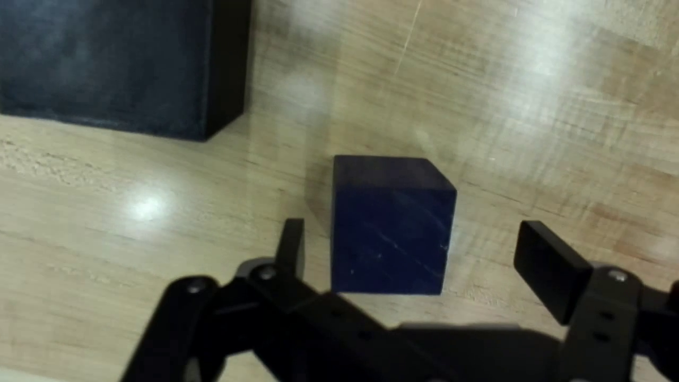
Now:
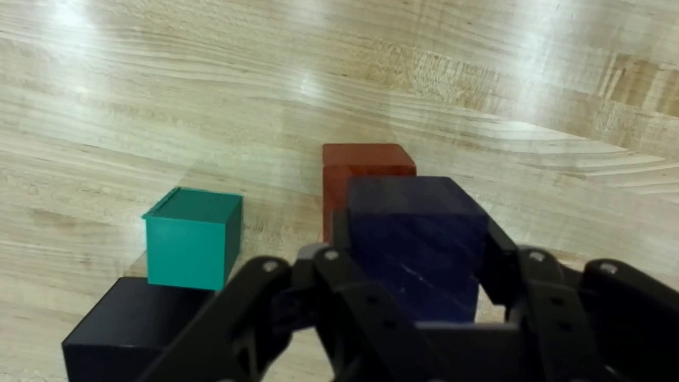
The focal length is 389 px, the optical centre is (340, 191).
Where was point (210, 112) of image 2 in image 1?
out of view
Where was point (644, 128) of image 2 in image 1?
out of view
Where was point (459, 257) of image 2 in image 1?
moved
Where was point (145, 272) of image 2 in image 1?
out of view
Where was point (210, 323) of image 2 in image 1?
on the gripper
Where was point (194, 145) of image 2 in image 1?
out of view
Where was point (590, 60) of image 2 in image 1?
out of view
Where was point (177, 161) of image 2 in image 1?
out of view
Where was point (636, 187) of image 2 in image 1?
out of view
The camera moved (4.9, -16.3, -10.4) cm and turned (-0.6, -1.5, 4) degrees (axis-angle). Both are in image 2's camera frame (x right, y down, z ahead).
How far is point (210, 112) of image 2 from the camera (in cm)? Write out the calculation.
Same point in image 1: out of view, so can't triangulate
Depth by eye: about 24.0 cm
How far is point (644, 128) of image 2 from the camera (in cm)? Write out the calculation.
Same point in image 1: out of view, so can't triangulate
Depth by eye: about 24.8 cm
